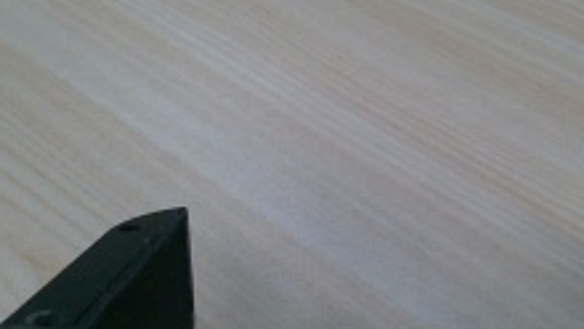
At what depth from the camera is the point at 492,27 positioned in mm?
172

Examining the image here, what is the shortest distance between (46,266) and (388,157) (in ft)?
0.275

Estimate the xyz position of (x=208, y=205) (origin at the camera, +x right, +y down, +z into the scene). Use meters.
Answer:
(-0.019, 0.010, 0.141)

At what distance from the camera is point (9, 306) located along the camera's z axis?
12.9 centimetres

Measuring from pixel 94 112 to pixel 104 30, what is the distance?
31 millimetres

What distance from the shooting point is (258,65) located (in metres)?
0.167

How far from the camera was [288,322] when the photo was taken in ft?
0.403

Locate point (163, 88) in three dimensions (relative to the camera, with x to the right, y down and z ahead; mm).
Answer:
(-34, -20, 163)

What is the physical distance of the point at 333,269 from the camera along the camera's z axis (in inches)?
5.09

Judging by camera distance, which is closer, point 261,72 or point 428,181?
point 428,181

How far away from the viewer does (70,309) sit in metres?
0.065

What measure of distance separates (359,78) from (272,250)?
0.058 meters

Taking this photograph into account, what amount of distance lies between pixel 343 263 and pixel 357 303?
0.010 m

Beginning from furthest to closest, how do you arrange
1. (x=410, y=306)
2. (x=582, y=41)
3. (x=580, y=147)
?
1. (x=582, y=41)
2. (x=580, y=147)
3. (x=410, y=306)

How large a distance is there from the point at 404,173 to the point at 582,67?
2.62 inches

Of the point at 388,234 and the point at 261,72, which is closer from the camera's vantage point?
the point at 388,234

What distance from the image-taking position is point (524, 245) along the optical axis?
12.9 centimetres

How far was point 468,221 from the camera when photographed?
134mm

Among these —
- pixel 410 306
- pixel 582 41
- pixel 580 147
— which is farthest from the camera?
pixel 582 41

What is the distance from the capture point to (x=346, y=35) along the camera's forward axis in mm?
172

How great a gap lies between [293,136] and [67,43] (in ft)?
0.240

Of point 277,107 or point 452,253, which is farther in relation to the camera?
point 277,107

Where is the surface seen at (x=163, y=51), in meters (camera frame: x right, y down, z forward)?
(-0.036, -0.032, 0.171)
